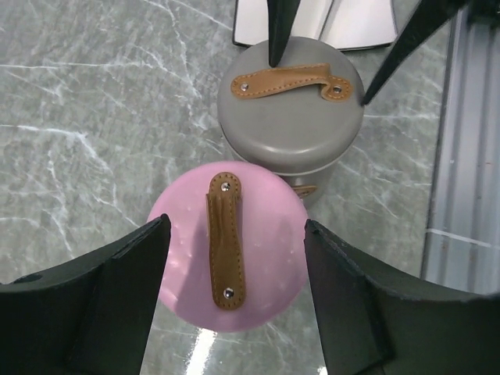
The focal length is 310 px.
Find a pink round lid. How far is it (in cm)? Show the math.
Location: (273, 218)
Endpoints: (219, 161), (244, 330)
Size in pixels = sqrt((244 - 219)**2 + (330 - 161)**2) = 171 px
True size ~ 10.3 cm
Depth = focal length * true size / size in pixels = 310 * 10.3 / 171 = 18.7 cm
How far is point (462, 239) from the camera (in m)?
0.331
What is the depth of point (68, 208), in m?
0.374
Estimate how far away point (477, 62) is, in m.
0.395
